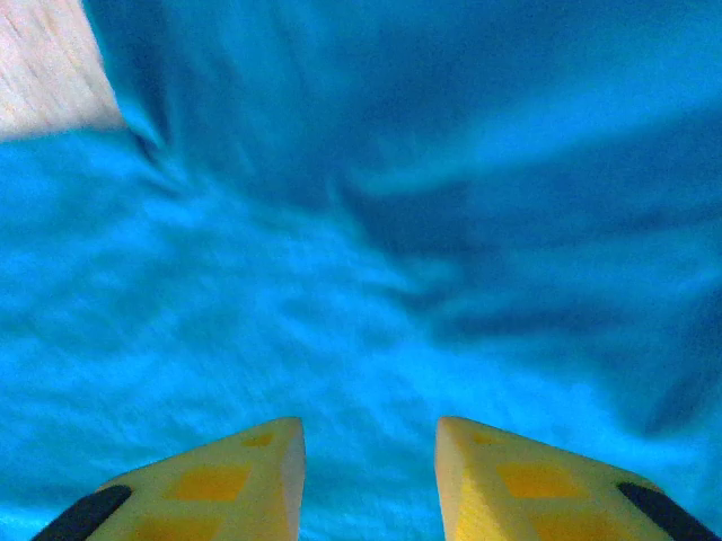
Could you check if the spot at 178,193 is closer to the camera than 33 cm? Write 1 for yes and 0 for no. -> 1
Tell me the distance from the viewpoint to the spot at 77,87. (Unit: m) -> About 0.155 m.
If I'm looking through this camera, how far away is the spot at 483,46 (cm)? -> About 11.7 cm.
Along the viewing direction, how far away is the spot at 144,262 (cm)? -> About 15.7 cm.
